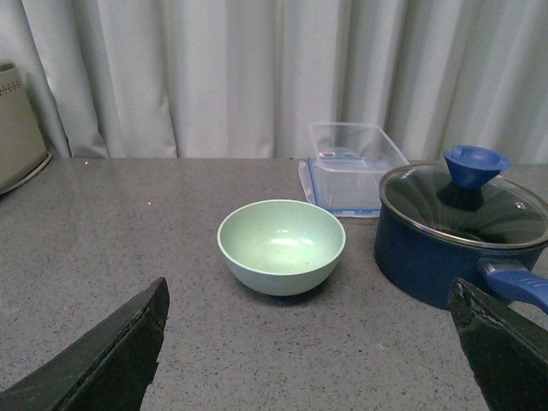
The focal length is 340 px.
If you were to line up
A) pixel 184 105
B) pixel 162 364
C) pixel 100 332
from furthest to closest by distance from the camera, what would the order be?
pixel 184 105
pixel 162 364
pixel 100 332

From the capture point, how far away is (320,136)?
68.6cm

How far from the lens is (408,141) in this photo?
2.292ft

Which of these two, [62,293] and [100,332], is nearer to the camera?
[100,332]

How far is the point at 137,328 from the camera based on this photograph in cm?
8.0

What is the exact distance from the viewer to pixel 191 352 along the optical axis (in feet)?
1.00

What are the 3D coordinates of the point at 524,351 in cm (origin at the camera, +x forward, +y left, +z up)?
(7.3, -5.4, -3.1)

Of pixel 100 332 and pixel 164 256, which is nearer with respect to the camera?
pixel 100 332

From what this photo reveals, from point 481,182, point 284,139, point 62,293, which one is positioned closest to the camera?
point 481,182

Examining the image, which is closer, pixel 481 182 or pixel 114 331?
pixel 114 331

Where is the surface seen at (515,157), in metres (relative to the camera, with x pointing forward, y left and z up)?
(0.710, -0.505, 0.111)

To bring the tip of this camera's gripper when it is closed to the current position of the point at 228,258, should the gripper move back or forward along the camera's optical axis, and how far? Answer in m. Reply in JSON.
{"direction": "forward", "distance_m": 0.231}

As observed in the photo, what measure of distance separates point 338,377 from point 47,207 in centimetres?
50.3

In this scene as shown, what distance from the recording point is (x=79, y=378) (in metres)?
0.06

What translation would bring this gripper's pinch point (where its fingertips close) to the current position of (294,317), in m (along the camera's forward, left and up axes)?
(0.243, -0.012, -0.086)

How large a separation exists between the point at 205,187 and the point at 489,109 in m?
0.56

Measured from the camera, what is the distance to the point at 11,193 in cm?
57.4

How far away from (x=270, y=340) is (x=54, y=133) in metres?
0.62

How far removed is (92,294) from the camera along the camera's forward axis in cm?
37.0

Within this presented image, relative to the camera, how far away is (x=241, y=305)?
1.171 ft

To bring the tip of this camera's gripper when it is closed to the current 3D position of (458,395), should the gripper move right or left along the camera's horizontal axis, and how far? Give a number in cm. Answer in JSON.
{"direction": "right", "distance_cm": 14.2}

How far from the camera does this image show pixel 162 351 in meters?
0.31

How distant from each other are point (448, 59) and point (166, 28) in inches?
19.71

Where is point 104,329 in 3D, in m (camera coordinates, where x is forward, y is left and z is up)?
(0.076, 0.038, -0.027)

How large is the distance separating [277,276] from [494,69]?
1.942 ft

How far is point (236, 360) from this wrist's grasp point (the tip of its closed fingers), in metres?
0.23

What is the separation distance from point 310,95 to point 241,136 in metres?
0.15
